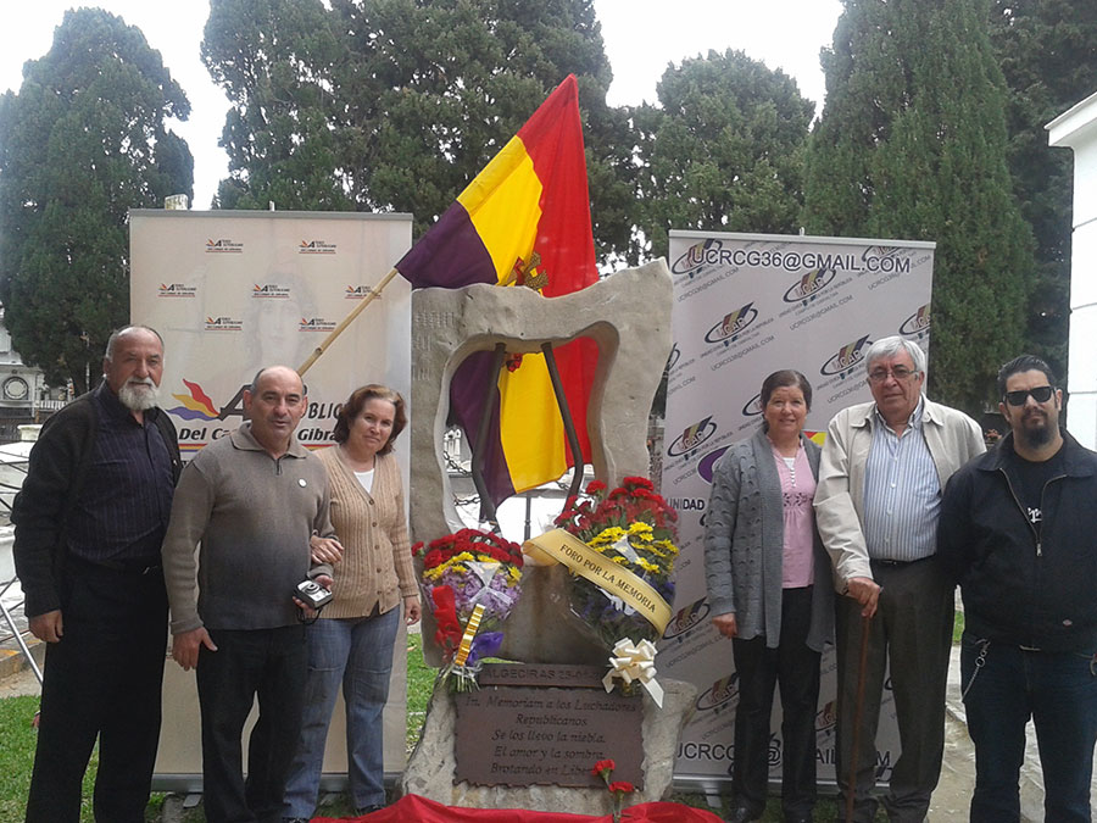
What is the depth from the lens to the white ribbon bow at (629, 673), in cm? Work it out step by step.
Opposite edges: (616, 642), (661, 708)
Real span across the line of sight ≈ 29.4 cm
Span in the image = sqrt((661 - 616)^2 + (708 - 642)^2) = 80 px
Focal length ≈ 920 px
Depth = focal length * real span / span in the image = 920 * 29.4 / 80 = 338.1 cm
